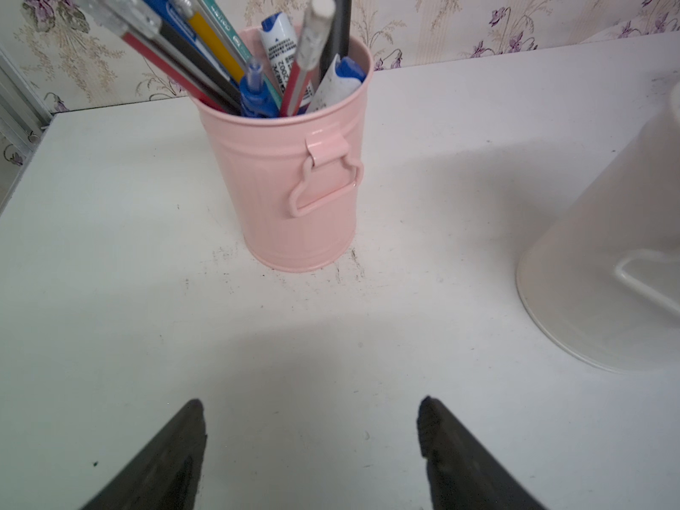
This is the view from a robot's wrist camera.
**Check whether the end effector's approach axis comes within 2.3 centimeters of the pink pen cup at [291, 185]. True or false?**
False.

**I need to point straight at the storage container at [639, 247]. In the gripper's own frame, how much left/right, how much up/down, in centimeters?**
13.1 right, 3.7 up

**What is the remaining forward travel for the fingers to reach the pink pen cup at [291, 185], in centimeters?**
7.7

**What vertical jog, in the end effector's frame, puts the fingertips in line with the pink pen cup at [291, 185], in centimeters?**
5.2 up

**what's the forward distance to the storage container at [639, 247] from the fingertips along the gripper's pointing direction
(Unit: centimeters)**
4.2

